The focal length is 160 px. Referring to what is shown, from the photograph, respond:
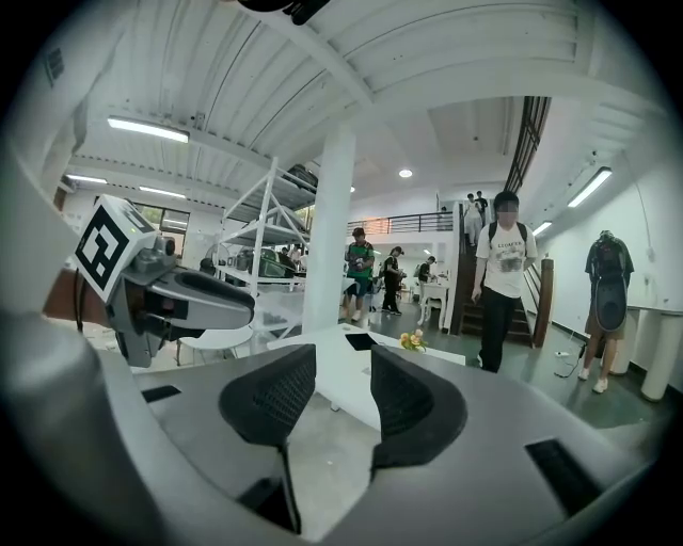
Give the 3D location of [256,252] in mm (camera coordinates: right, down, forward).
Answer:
(-640, -115, 1108)

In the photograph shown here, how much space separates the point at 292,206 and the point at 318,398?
6.799 ft

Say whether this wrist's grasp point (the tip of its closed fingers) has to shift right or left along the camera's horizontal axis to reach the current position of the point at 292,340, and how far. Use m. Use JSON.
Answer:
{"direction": "left", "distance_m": 0.255}

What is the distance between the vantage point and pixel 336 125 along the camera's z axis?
138.3cm

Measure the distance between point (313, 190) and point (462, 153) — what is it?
6.171 meters

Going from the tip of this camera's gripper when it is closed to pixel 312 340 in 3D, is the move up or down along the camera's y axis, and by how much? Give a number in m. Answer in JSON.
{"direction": "down", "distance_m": 0.334}

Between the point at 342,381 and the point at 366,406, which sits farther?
the point at 342,381

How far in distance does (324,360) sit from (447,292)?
2.571 meters

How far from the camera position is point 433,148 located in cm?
439.8

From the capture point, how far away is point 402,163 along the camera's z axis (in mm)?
5520

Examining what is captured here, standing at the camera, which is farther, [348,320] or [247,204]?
[348,320]

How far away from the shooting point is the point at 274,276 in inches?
50.97

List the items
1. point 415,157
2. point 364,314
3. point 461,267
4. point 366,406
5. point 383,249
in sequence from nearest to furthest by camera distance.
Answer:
point 366,406 → point 461,267 → point 364,314 → point 415,157 → point 383,249

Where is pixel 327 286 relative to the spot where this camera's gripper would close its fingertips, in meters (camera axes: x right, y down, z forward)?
(-0.131, 0.104, 1.245)

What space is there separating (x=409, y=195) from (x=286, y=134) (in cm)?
652.2

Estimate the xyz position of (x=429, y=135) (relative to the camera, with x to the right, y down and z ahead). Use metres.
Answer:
(2.689, -4.131, 3.878)

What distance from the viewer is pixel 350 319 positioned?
280.3cm

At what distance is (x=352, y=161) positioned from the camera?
1.481 meters

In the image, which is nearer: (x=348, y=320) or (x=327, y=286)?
(x=327, y=286)

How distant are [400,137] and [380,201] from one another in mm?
3561

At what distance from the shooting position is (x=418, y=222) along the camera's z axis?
6520 millimetres

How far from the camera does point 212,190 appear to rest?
322.4 centimetres

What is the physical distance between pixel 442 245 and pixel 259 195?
20.823ft

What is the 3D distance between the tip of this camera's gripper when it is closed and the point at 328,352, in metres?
0.681

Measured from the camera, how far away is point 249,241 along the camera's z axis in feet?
6.474

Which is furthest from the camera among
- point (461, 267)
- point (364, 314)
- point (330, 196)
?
point (364, 314)

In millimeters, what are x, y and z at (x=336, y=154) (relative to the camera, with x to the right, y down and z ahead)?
(-64, -1073, 1343)
